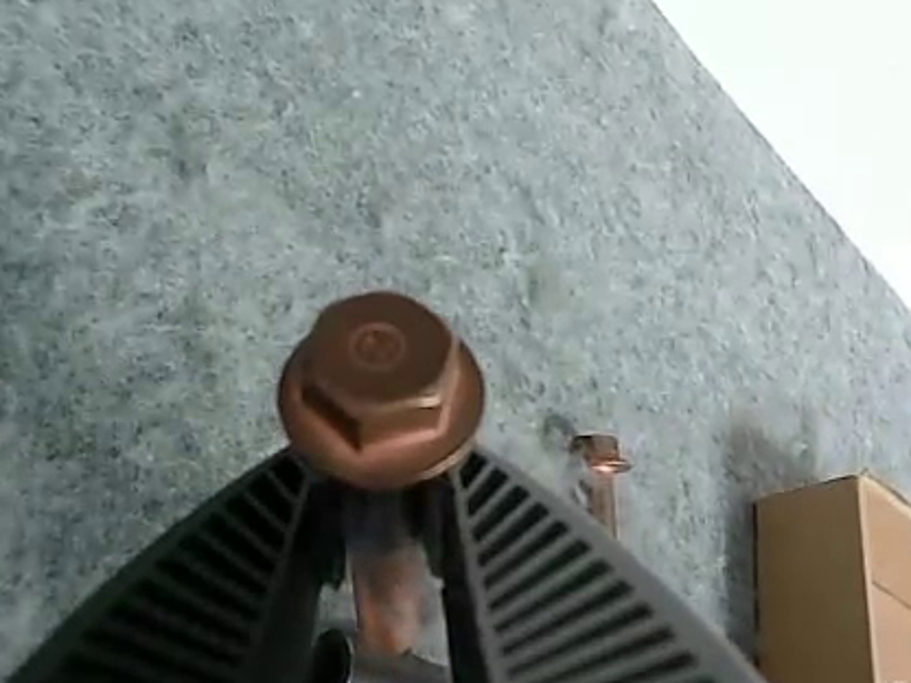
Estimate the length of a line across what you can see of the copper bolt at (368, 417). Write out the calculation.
Physical span ~ 2.1 cm
Endpoints: (329, 474), (439, 318)
Apparent span = sqrt((439 - 329)**2 + (474 - 318)**2) = 191 px
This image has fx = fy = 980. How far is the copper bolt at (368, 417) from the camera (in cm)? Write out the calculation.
Distance = focal length * physical span / apparent span = 980 * 2.1 / 191 = 10.8 cm
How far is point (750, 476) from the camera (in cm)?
35.4
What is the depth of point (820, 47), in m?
0.424
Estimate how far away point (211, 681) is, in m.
0.088
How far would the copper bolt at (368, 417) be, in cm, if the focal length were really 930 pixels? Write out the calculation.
Distance = focal length * physical span / apparent span = 930 * 2.1 / 191 = 10.2 cm
